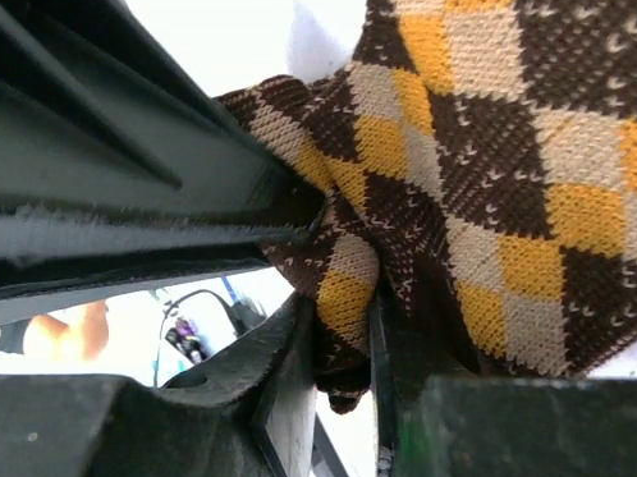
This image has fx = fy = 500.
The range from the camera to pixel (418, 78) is 8.8 cm.
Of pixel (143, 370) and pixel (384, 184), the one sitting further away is pixel (143, 370).
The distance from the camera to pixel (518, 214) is 8.0 cm.
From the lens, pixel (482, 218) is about 8.6 cm away.
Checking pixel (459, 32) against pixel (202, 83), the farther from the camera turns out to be pixel (202, 83).
